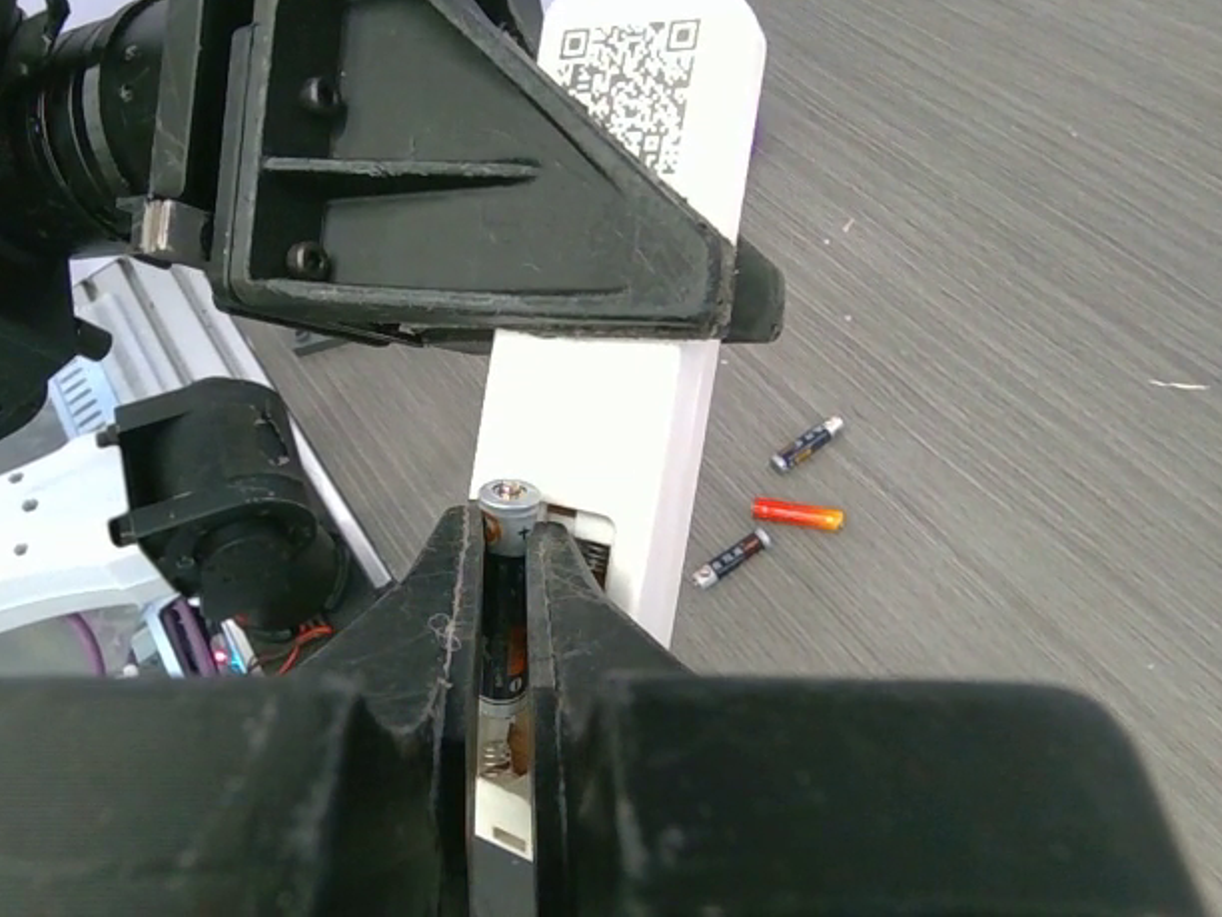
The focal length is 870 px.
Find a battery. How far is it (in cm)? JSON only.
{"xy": [510, 502], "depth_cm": 13.6}
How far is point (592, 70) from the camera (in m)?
0.143
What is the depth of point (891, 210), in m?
0.509
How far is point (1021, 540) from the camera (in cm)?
40.4
